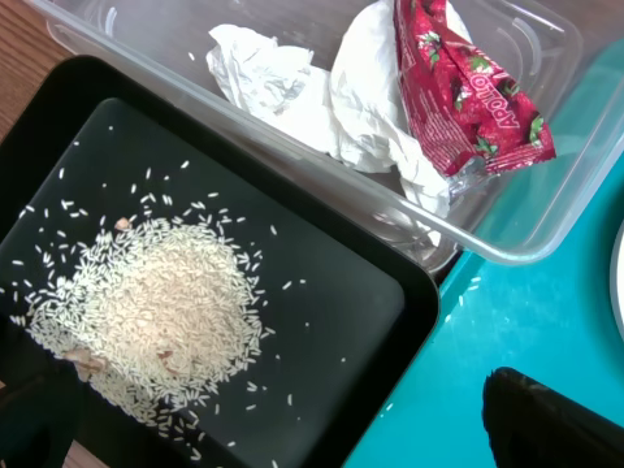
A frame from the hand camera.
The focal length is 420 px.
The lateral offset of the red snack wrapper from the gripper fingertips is 9.5 cm to the right.
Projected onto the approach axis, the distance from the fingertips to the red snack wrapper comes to 14.3 cm.
